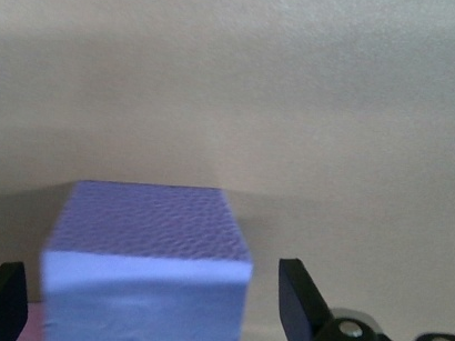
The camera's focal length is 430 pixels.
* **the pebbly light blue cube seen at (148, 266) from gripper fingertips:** 4.4 centimetres
